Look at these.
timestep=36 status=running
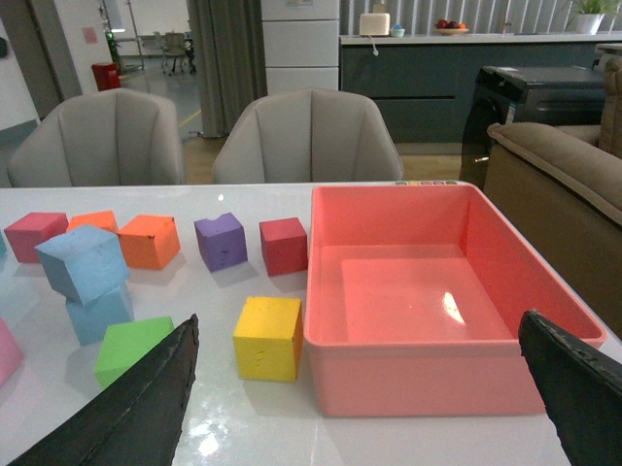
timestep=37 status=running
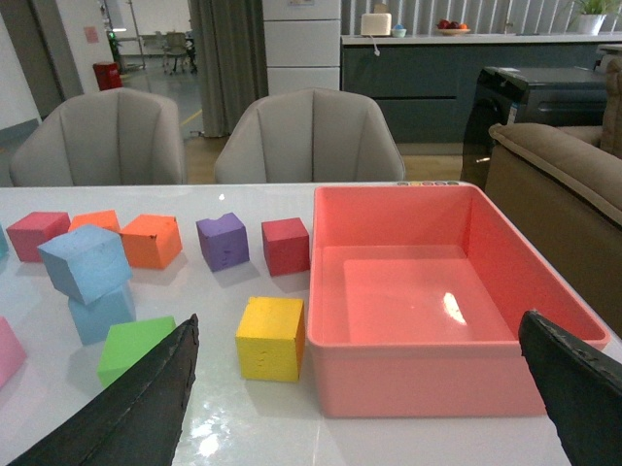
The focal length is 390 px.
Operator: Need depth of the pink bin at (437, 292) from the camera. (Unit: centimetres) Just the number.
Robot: 52.2
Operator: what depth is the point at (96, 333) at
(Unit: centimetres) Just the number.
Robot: 44.9
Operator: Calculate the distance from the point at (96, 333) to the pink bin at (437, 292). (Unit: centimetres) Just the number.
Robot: 43.0
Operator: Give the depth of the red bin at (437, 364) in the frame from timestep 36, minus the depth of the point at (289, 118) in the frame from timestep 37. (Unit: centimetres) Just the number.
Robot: -73.1
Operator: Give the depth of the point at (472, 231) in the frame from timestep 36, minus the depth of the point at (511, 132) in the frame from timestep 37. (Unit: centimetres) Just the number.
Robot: -96.7
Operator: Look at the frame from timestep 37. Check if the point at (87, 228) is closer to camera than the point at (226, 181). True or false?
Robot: true
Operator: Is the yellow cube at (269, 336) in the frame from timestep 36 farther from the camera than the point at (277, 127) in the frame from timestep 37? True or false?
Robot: false
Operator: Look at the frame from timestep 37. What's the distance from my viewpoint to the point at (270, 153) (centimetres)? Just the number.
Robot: 105.5
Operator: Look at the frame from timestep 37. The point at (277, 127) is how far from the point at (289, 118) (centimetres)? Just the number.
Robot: 4.2
